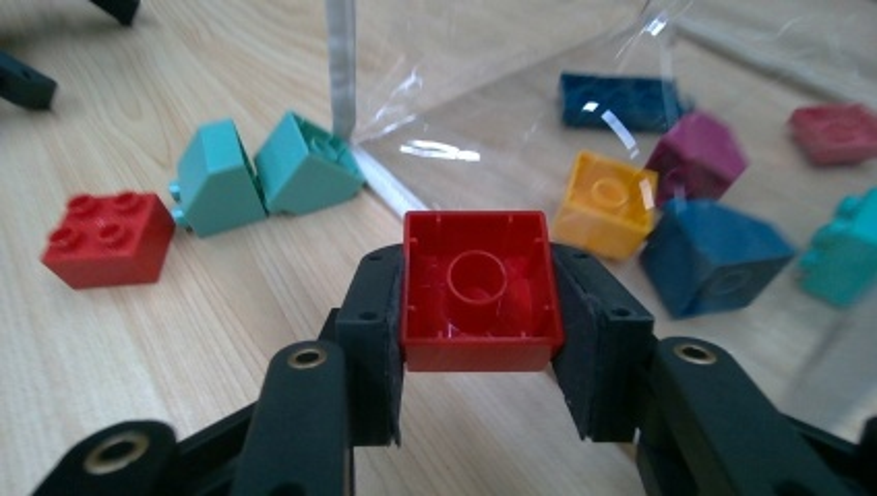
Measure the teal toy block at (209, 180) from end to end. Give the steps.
Actual span ≈ 4.0 cm
Opposite edges: (196, 133), (224, 230)
Apparent span = √((224 - 196)² + (230 - 133)²) = 101 px
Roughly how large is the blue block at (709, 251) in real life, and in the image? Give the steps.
Actual span ≈ 4.1 cm
Opposite edges: (662, 302), (744, 214)
Apparent span = √((744 - 662)² + (302 - 214)²) = 120 px
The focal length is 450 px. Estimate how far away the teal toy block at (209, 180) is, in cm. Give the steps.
Depth = focal length × actual span / apparent span = 450 × 4.0 / 101 = 17.8 cm
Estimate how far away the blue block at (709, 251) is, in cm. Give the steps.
Depth = focal length × actual span / apparent span = 450 × 4.1 / 120 = 15.4 cm
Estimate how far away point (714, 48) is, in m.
0.282
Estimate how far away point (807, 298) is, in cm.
17.2
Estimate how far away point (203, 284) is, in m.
0.173
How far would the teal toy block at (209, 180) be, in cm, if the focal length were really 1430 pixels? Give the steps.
Depth = focal length × actual span / apparent span = 1430 × 4.0 / 101 = 56.6 cm
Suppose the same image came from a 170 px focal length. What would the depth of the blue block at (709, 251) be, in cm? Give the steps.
Depth = focal length × actual span / apparent span = 170 × 4.1 / 120 = 5.8 cm
